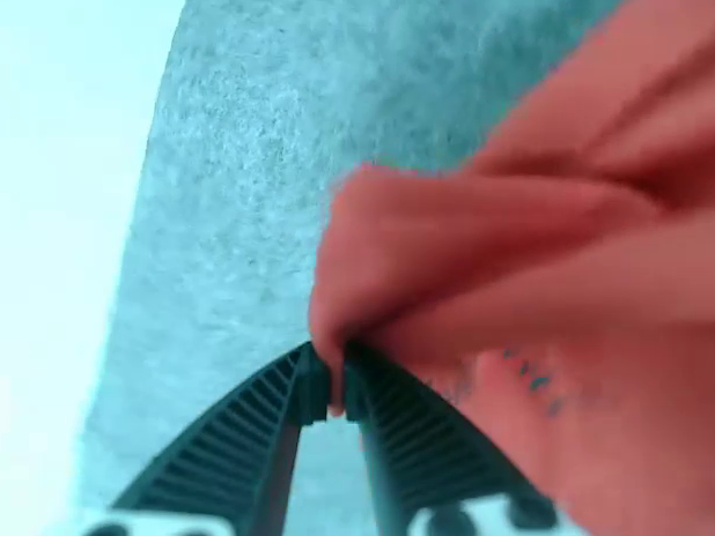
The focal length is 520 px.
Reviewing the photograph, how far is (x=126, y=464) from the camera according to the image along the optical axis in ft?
1.119

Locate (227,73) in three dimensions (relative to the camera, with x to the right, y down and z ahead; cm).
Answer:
(-6.7, -10.0, 26.9)

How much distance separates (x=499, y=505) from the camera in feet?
0.243

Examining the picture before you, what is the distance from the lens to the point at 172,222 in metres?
0.298

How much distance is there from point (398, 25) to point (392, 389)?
0.170 meters

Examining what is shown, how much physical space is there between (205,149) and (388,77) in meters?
0.112

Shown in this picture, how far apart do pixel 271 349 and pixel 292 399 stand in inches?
6.43

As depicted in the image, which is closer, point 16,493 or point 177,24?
point 177,24

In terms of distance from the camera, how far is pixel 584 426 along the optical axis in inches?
6.59

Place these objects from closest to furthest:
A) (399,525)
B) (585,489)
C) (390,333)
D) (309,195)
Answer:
(399,525)
(390,333)
(585,489)
(309,195)

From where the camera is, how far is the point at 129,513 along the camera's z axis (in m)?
0.074

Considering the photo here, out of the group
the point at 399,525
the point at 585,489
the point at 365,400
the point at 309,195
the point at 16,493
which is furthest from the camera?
the point at 16,493

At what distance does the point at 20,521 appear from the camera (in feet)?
1.163

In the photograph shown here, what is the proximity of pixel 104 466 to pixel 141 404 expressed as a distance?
0.215 feet

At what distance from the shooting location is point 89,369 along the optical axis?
0.341 metres

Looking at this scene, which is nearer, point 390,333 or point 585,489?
point 390,333

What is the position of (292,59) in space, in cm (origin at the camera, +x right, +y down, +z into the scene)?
(-3.1, -9.9, 24.8)

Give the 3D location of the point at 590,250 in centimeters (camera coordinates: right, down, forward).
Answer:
(5.9, -0.5, 13.3)

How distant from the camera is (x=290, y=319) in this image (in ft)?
0.858

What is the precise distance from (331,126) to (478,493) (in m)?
0.192

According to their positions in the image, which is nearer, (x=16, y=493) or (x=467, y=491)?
(x=467, y=491)

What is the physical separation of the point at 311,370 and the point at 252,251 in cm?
16.0

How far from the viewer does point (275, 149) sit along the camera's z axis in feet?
0.845
